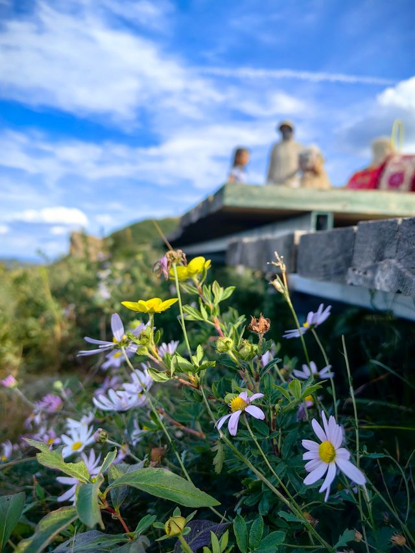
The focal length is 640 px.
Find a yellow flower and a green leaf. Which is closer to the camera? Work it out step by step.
Yellow flower: at (150, 305), depth ≈ 38.2 cm
Green leaf: at (166, 487), depth ≈ 34.5 cm
Depths: 34.5 < 38.2
Closer to the camera: green leaf
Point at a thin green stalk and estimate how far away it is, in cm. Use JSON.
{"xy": [159, 419], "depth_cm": 39.4}
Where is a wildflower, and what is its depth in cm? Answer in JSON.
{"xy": [328, 456], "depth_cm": 34.5}
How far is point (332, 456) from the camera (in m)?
0.34
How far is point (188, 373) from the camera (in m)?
0.39
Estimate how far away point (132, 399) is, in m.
0.47
